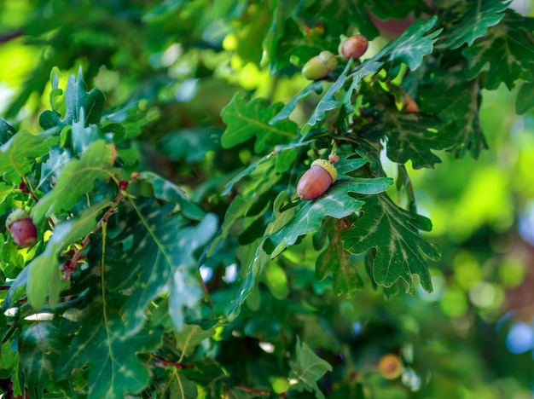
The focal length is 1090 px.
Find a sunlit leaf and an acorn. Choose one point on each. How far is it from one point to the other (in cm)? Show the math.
Sunlit leaf: pixel (51, 256), depth: about 55.2 cm
Acorn: pixel (316, 179), depth: about 61.4 cm
Offset across the image: about 14.2 cm
Depth offset = 61.4 - 55.2 = 6.2 cm
Straight-line distance = sqrt(offset across the image^2 + depth offset^2) = sqrt(14.2^2 + 6.2^2) = 15.5 cm
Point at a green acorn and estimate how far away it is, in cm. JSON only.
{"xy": [320, 66], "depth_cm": 70.4}
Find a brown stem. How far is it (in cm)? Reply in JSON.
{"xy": [87, 239], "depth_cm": 62.3}
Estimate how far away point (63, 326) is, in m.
0.61
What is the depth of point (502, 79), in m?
0.72
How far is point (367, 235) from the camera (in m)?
0.62
